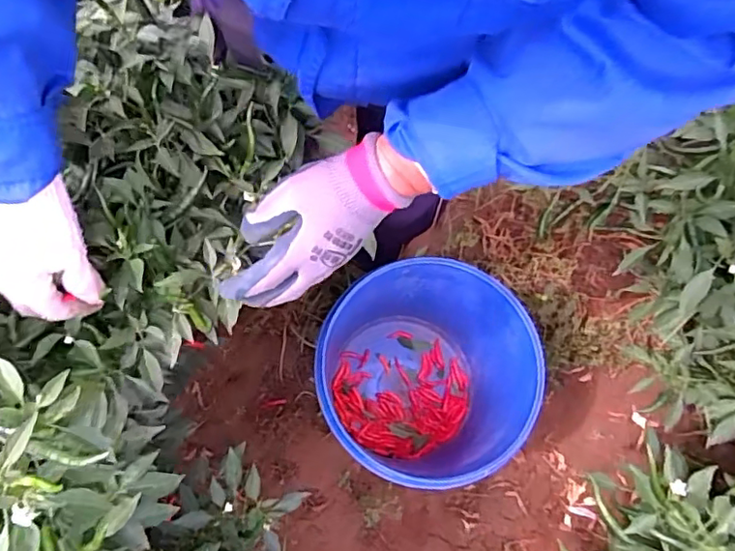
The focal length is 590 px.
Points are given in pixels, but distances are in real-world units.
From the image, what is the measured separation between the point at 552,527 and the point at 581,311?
39.7 cm

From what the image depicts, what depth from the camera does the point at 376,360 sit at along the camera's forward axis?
1178 mm

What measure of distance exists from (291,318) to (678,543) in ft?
2.489

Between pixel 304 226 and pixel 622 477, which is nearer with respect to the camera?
pixel 304 226

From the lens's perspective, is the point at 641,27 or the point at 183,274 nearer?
the point at 641,27

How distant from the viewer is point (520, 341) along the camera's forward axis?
34.37 inches

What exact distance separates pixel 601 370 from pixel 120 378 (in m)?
0.905

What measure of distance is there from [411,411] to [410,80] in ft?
2.613

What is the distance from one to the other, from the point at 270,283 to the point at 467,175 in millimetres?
168

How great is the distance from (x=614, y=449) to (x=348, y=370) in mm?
506

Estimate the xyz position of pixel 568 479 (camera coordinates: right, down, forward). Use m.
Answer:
(0.367, 0.376, 1.110)

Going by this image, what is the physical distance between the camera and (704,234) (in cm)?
66.8

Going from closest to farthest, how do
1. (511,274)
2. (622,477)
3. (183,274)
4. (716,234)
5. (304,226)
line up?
(304,226), (183,274), (716,234), (622,477), (511,274)

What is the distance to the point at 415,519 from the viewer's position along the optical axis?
43.68 inches

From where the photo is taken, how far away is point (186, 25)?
0.575 m

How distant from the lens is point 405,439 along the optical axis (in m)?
1.115

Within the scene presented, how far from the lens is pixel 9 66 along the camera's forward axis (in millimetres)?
373

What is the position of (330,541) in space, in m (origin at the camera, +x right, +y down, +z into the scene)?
(-0.069, 0.489, 1.083)

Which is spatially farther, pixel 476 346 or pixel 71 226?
pixel 476 346

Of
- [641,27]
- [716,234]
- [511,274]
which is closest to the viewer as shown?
[641,27]

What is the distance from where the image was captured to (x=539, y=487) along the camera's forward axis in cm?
112.3

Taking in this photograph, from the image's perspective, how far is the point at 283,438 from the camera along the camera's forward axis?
112.2cm

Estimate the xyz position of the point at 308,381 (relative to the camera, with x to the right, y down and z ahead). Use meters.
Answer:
(-0.118, 0.208, 1.153)
